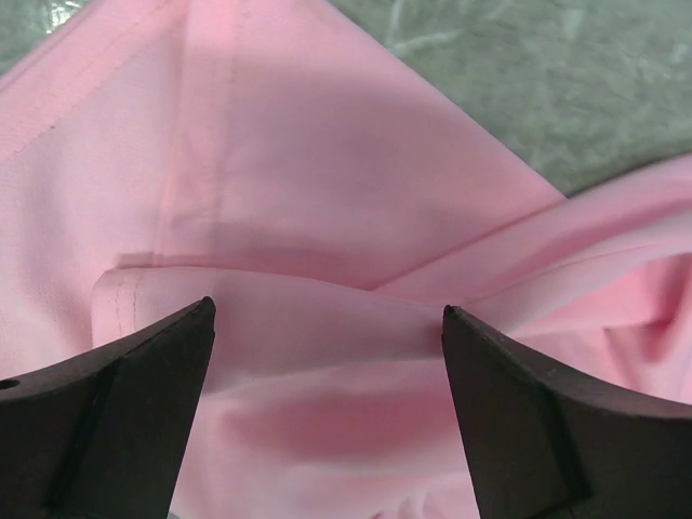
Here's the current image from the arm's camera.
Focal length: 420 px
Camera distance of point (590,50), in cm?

17.2 cm

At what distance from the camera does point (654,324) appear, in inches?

8.0 in

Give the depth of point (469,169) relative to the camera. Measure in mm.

178 mm

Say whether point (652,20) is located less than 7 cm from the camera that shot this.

no

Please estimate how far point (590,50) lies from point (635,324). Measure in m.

0.127 m

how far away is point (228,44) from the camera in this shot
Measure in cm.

14.9 cm

